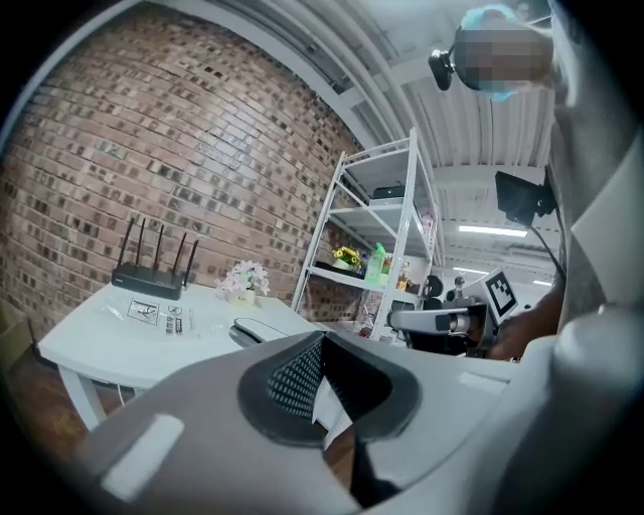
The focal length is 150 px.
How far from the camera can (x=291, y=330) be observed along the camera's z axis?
1.797ft

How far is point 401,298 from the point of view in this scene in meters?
0.698

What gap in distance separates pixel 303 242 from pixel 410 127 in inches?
66.08

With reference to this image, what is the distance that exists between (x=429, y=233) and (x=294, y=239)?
1.098 m

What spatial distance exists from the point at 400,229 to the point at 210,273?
3.083 ft

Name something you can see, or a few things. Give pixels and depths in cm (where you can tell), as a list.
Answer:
- slipper (244,334): 36.8 cm
- bag (162,314)

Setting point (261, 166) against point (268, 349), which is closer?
point (268, 349)

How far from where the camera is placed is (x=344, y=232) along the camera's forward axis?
130.6 cm

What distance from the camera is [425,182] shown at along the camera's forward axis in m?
0.906

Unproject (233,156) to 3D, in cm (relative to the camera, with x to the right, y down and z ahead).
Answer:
(-46.1, -52.7, 65.3)

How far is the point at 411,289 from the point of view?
1.144 metres

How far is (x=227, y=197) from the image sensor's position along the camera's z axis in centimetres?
67.6

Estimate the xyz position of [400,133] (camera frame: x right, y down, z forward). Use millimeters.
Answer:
(827, -1263, 1197)

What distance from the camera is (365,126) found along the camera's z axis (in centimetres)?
135.6

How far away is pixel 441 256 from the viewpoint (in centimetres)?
424.6

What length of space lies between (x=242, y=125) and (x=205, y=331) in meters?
0.999

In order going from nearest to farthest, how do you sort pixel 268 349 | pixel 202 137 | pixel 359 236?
pixel 268 349
pixel 202 137
pixel 359 236

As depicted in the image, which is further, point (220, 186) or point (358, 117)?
point (358, 117)
